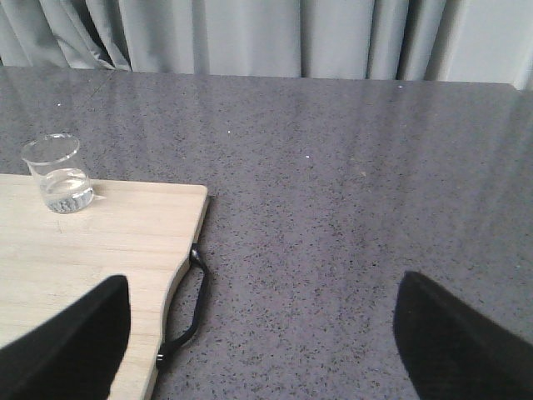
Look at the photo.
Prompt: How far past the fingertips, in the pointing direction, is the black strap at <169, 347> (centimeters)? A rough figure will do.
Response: 13 centimeters

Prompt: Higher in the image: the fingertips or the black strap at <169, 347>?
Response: The fingertips

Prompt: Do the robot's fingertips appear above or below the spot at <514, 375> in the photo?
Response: Above

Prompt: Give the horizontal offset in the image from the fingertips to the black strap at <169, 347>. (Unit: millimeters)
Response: Left: 69 millimeters

